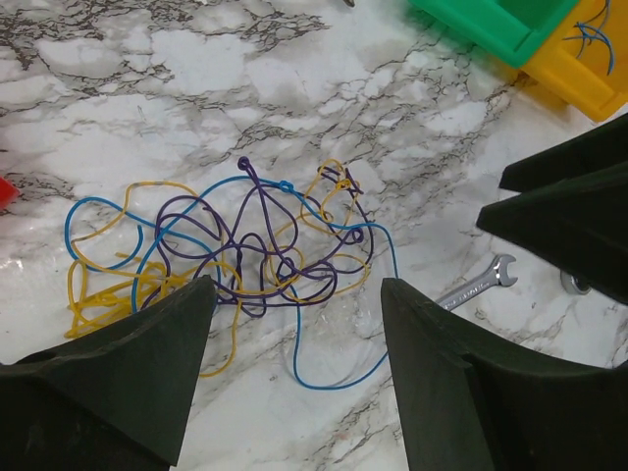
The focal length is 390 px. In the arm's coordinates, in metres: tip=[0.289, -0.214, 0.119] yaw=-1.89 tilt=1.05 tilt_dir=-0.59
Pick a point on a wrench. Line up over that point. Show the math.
Wrench: pixel (496, 277)
Going straight down, the gripper lands at: (238, 287)
Gap right in the image ≈ 0.225 m
Gap up in the image ≈ 0.006 m
Image right, in the arm's axes = (cos(yaw), sin(yaw)) = (cos(-1.89), sin(-1.89)) = (-0.314, -0.949)
Image up, in the arm's axes = (-sin(yaw), cos(yaw)) = (0.949, -0.314)
Move = gap right × image right + gap up × image up = 0.225 × (-0.314, -0.949) + 0.006 × (0.949, -0.314) = (-0.065, -0.215) m
Target = tip + move = (0.289, -0.214) + (-0.065, -0.215) = (0.224, -0.429) m
Length of the move = √((-0.065)² + (-0.215)²) = 0.225 m
Lined up before the move (within 0.02 m)? 0.225 ≥ 0.02, so no
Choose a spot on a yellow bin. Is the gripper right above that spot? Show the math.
Yellow bin: pixel (581, 80)
Going straight down, the gripper lands at: (238, 287)
Gap right in the image ≈ 0.292 m
Gap up in the image ≈ 0.180 m
Image right, in the arm's axes = (cos(yaw), sin(yaw)) = (cos(-1.89), sin(-1.89)) = (-0.314, -0.949)
Image up, in the arm's axes = (-sin(yaw), cos(yaw)) = (0.949, -0.314)
Move = gap right × image right + gap up × image up = 0.292 × (-0.314, -0.949) + 0.180 × (0.949, -0.314) = (0.079, -0.334) m
Target = tip + move = (0.289, -0.214) + (0.079, -0.334) = (0.368, -0.548) m
Length of the move = √(0.079² + (-0.334)²) = 0.343 m
Lined up (within 0.02 m)? 0.343 ≥ 0.02, so no
